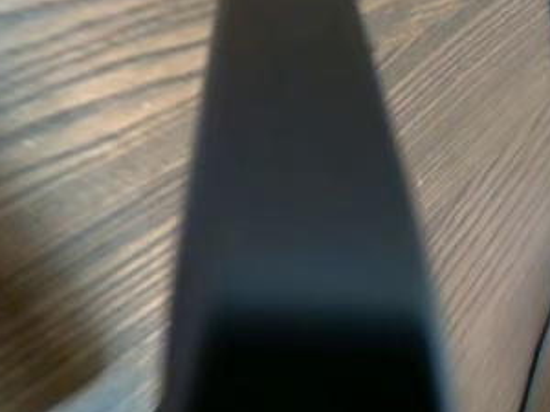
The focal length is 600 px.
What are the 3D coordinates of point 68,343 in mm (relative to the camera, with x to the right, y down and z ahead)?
(-61, 40, 174)

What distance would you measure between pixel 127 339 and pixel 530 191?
0.303 m

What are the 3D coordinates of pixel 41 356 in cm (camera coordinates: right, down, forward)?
(-6.7, 4.3, 16.8)

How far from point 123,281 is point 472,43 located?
0.807ft

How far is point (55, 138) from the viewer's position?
0.167 meters

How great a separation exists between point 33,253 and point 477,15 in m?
0.279

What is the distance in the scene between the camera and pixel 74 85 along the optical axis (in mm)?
169

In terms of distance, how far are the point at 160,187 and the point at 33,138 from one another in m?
0.045

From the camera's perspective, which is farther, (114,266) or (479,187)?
(479,187)

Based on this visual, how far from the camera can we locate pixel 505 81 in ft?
1.200

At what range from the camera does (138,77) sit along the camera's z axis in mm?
184

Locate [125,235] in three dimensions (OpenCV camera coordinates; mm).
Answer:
(-47, 9, 185)

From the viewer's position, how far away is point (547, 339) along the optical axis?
0.424 m

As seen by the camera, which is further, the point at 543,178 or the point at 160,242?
the point at 543,178

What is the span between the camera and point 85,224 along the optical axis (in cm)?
17.5

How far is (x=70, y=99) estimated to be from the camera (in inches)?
6.66

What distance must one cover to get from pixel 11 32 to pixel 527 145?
1.094 feet

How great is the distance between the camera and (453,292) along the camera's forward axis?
335 mm

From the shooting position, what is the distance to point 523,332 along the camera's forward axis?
0.401m

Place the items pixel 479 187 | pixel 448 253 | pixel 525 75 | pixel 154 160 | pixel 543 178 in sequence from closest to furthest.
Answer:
pixel 154 160 → pixel 448 253 → pixel 479 187 → pixel 525 75 → pixel 543 178

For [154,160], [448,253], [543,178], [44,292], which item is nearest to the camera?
[44,292]

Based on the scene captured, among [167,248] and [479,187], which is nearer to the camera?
[167,248]

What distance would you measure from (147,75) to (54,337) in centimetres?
8.5
